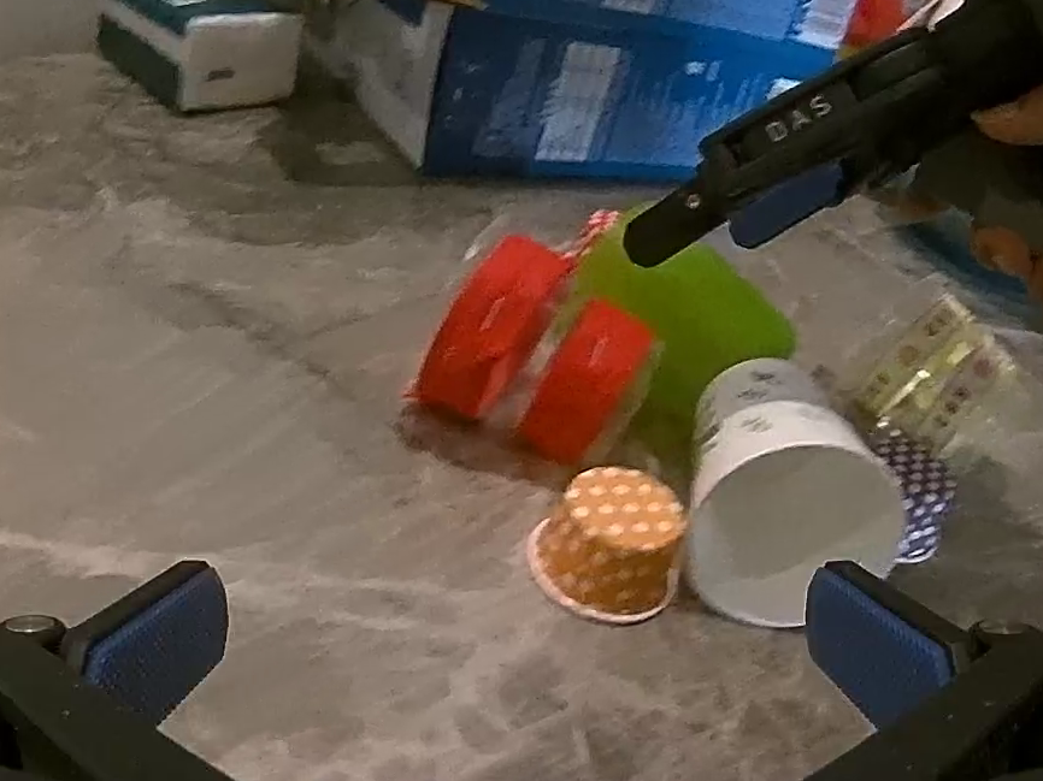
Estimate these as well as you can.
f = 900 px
(1) Sliding the orange dotted cup @ (x=605, y=550) straight sideways in the image until it meets the white paper cup @ (x=791, y=490), which direction would it travel: left or right? Answer in JSON.
Solution: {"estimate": "right"}
(2) Would it be wrong to deny that the orange dotted cup @ (x=605, y=550) is to the right of the white paper cup @ (x=791, y=490), from the camera's perspective? Answer in JSON.
Solution: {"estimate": "no"}
